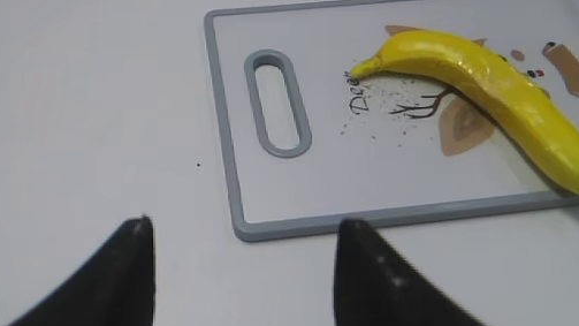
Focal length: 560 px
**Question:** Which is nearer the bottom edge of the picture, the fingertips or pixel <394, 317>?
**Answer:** Pixel <394, 317>

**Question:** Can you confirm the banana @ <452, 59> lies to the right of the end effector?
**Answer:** Yes

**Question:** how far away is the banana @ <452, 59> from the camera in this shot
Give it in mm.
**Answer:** 427mm

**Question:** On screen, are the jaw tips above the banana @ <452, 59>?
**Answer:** No

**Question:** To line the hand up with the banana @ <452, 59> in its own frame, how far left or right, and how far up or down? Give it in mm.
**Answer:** Right by 161mm, down by 41mm

